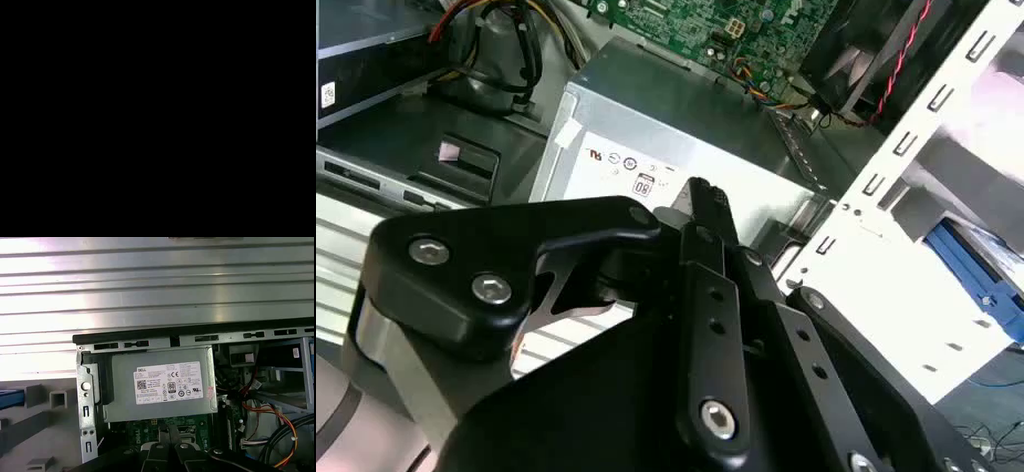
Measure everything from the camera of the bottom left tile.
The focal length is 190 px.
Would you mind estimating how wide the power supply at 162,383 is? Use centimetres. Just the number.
7.5
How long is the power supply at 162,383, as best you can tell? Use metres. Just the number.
0.116
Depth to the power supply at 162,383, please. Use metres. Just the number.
0.223
